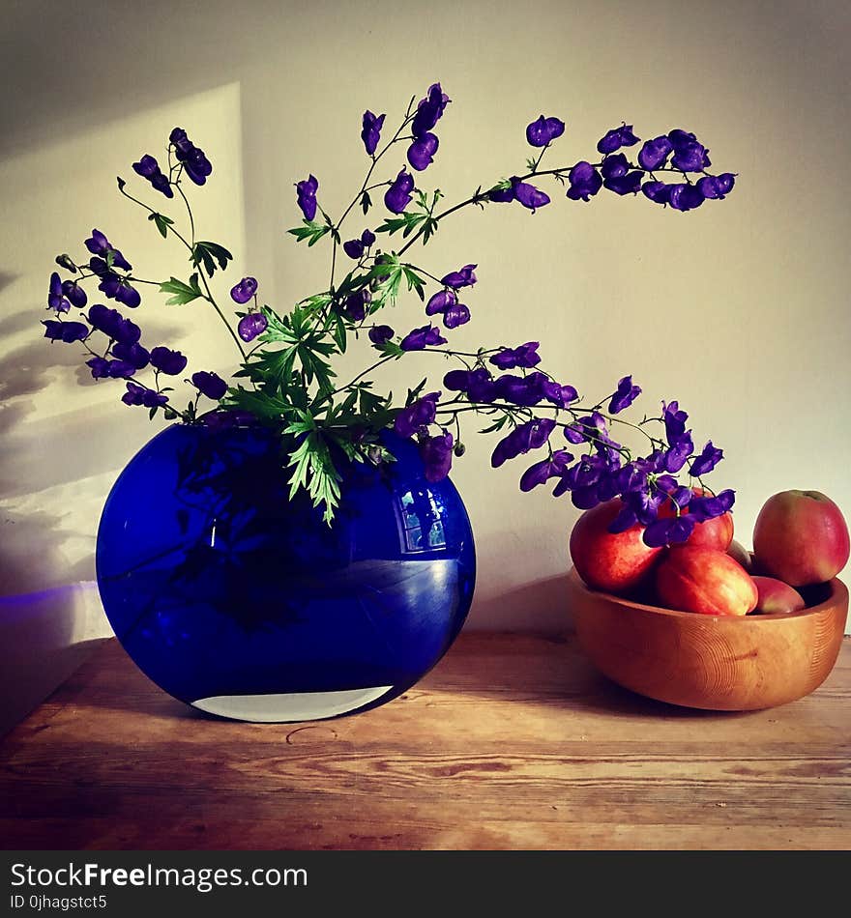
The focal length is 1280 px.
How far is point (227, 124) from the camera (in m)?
1.009
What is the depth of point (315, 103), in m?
1.008
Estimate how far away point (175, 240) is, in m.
1.019
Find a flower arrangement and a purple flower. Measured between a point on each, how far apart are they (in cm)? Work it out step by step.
Flower arrangement: pixel (376, 286), depth ≈ 78.7 cm
Purple flower: pixel (522, 440), depth ≈ 77.4 cm
Offset in the image plane ≈ 13.0 cm
Depth offset = 78.7 - 77.4 = 1.3 cm
Total distance = sqrt(offset in the image plane^2 + depth offset^2) = sqrt(13.0^2 + 1.3^2) = 13.1 cm
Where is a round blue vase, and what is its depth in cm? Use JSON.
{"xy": [279, 575], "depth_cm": 75.7}
